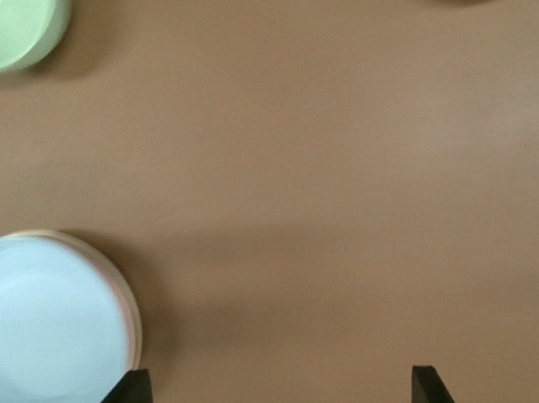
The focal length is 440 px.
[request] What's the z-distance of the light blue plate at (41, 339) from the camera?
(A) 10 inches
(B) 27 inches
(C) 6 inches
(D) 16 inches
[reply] (D)
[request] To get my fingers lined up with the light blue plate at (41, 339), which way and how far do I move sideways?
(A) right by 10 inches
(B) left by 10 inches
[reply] (B)
